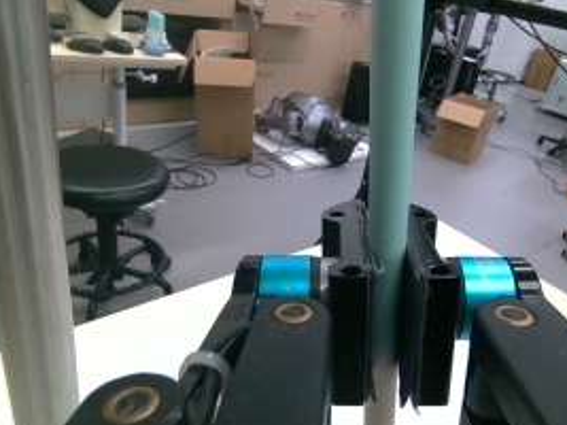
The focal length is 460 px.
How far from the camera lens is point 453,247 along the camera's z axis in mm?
717

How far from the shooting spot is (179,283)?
155.2cm

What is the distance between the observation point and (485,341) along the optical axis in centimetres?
6.5

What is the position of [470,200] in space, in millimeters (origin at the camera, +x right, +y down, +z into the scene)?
(1034, -65, 2456)

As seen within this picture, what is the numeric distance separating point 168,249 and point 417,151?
1.93 m

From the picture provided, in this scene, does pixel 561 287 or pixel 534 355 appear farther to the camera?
pixel 561 287

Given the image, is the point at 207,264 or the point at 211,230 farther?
the point at 211,230

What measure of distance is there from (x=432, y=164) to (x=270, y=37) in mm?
1265

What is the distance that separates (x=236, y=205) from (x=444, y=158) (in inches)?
63.44

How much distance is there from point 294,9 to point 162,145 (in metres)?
1.09

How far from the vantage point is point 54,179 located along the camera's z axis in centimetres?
11.9

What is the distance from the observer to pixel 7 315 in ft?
0.42

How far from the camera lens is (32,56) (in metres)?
0.10

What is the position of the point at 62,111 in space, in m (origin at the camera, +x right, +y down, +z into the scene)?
(-0.844, -0.389, 1.870)

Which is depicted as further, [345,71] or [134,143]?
[345,71]

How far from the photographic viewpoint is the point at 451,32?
342.3 centimetres

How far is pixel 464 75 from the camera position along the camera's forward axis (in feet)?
11.77
